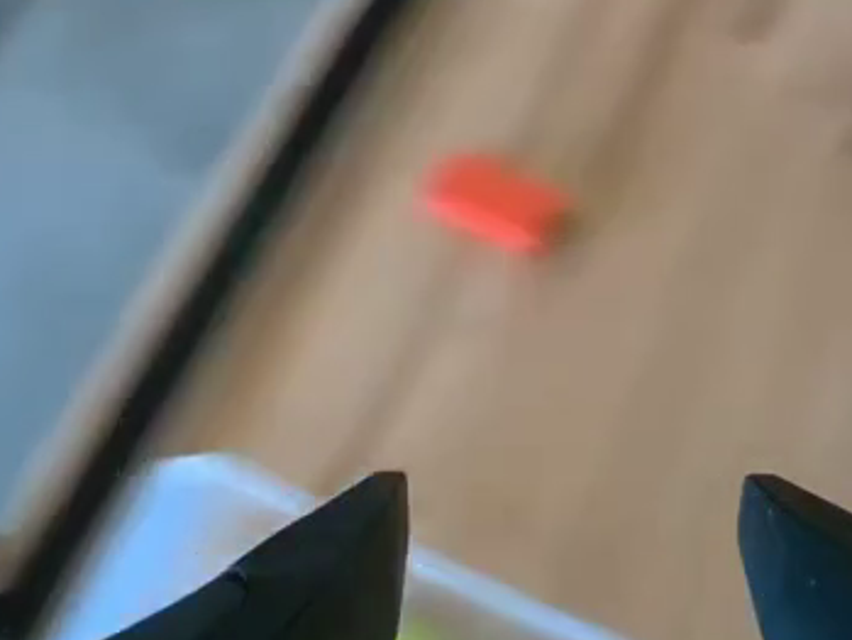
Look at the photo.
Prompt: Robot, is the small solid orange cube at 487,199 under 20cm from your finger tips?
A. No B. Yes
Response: A.

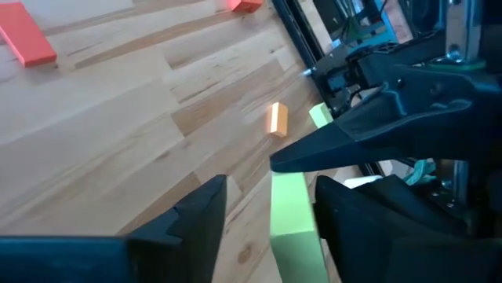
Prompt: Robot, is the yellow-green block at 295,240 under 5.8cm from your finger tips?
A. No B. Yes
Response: B.

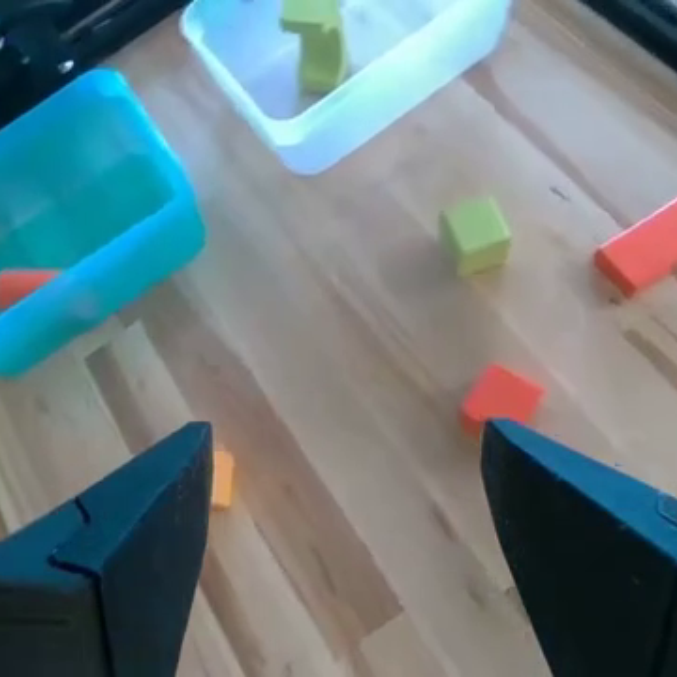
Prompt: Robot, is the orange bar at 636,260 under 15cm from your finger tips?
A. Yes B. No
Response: B.

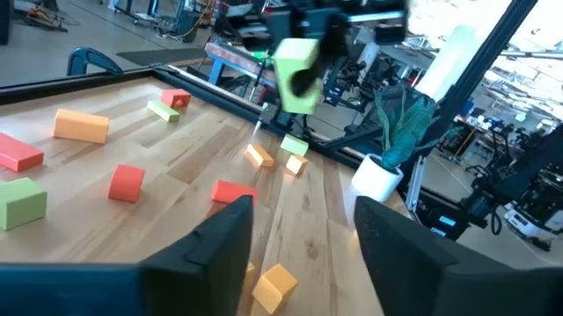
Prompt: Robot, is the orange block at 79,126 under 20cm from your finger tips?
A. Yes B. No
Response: B.

